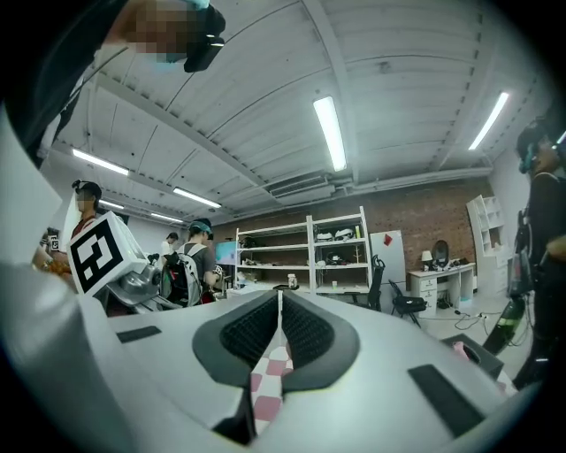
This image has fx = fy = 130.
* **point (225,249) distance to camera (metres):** 4.4
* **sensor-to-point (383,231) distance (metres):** 2.5
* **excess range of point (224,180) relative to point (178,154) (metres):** 1.0
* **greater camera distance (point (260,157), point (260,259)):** point (260,259)
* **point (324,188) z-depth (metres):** 2.9
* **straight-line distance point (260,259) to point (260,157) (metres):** 2.8
